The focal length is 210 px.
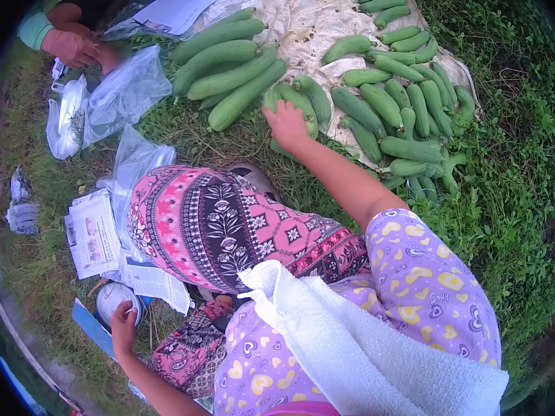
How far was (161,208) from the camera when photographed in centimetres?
18.0

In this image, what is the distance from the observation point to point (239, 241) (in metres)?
0.218

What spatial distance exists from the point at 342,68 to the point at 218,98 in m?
0.373

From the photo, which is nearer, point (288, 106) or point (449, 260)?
point (449, 260)

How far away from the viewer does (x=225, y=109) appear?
525 millimetres

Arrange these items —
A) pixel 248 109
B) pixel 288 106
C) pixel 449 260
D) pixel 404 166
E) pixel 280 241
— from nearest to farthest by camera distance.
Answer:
1. pixel 449 260
2. pixel 280 241
3. pixel 288 106
4. pixel 404 166
5. pixel 248 109

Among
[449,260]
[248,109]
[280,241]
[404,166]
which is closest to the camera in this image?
[449,260]

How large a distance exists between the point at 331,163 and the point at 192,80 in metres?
0.435

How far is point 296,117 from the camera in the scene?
1.440ft

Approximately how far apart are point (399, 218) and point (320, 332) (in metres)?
0.180

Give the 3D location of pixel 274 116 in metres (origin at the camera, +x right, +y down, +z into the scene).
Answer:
(-0.009, -0.208, 0.452)

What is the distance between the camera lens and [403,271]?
169 millimetres

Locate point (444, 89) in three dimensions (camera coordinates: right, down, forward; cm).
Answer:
(52.2, -38.3, 43.9)

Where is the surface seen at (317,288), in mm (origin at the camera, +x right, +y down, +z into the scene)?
(39, 80, 199)

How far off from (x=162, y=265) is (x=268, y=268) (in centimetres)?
11.6

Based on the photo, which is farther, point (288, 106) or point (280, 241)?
point (288, 106)

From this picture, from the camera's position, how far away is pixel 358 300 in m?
0.189

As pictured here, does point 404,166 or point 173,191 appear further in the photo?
point 404,166

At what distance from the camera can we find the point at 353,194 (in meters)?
0.328

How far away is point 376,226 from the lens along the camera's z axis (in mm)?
258

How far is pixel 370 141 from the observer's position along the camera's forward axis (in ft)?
1.779

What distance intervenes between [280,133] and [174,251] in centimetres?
34.5

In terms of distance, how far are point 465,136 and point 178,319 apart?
1.284 meters
